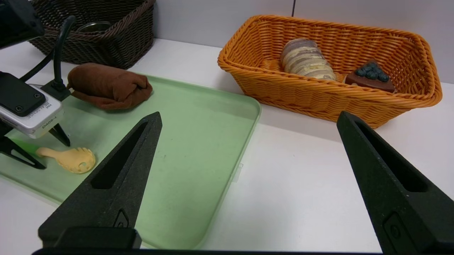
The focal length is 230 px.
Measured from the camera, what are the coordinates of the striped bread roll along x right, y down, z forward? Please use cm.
(13.2, -11.9, 38.6)
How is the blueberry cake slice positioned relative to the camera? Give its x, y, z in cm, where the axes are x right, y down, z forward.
(21.3, -8.0, 34.3)
